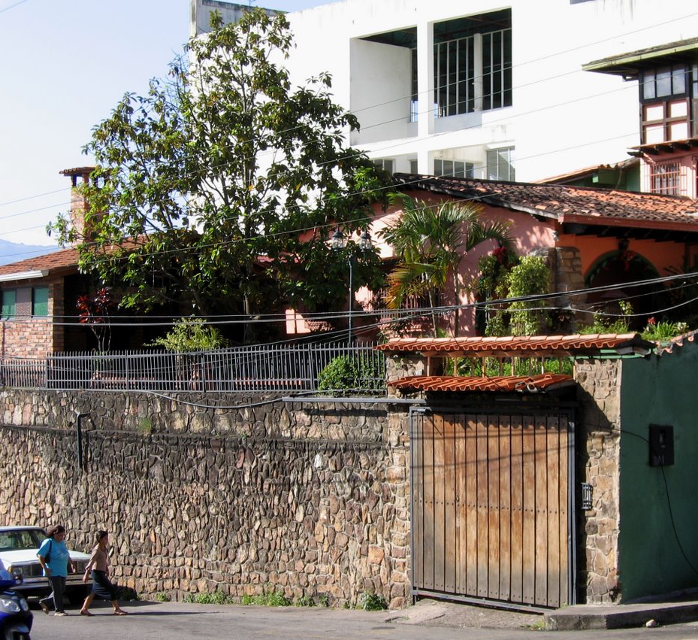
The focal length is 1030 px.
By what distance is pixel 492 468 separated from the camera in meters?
13.7

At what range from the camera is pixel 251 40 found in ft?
74.4

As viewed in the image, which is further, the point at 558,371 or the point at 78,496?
the point at 78,496

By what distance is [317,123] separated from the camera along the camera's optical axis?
2292cm

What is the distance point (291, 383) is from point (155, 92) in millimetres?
8689

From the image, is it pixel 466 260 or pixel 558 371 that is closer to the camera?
pixel 558 371

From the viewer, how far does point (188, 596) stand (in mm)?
18705

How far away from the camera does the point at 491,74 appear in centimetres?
3952

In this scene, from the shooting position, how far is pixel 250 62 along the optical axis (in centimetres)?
2275

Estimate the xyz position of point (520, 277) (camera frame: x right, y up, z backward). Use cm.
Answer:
(326, 81, -1965)

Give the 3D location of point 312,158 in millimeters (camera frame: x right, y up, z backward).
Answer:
(-803, 3521, -22528)

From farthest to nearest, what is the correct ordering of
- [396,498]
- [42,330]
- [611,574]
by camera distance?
[42,330], [396,498], [611,574]

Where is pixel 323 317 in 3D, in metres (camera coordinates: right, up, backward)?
(-0.58, 0.05, -23.48)

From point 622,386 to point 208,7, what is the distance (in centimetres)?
3547

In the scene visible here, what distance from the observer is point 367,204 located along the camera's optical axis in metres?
22.5

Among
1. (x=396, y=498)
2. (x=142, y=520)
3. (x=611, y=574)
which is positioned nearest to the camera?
(x=611, y=574)

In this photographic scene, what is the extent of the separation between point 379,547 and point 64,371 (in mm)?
10059

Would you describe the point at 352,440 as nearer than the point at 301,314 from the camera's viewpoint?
Yes

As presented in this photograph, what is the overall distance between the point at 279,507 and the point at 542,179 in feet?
71.2

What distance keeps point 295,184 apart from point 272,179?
1.71ft

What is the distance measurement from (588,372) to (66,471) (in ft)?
42.8

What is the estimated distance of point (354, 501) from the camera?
16.1 m

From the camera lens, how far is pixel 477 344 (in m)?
13.6
